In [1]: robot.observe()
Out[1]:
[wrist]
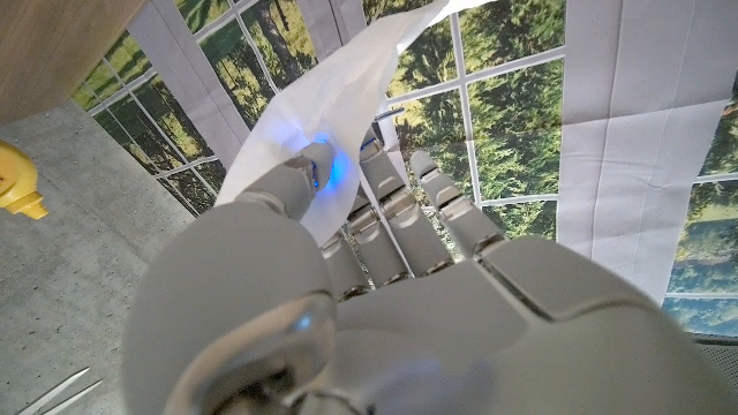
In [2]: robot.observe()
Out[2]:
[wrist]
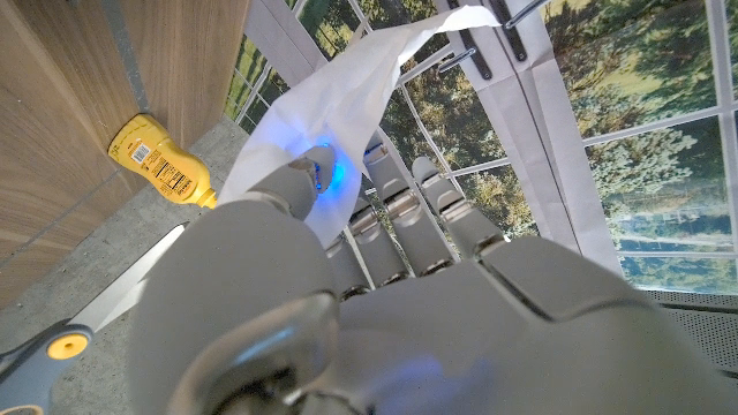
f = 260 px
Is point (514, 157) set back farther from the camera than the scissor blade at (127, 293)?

yes

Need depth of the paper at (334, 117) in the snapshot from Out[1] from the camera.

Estimated at 132 millimeters.

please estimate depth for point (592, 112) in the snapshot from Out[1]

Roughly 335 millimeters from the viewpoint.

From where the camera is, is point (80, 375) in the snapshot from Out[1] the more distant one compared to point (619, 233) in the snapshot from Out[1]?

yes

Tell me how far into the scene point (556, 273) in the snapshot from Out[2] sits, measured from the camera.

The camera is 62 millimeters from point (556, 273) in the snapshot from Out[2].

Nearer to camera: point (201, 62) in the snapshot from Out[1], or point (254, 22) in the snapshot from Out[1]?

Point (254, 22) in the snapshot from Out[1] is the nearer one.

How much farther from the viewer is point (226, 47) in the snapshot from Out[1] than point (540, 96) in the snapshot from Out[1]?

Something like 134 millimeters.

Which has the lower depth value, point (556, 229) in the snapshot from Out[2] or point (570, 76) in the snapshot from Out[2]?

Point (570, 76) in the snapshot from Out[2], by the look of it.

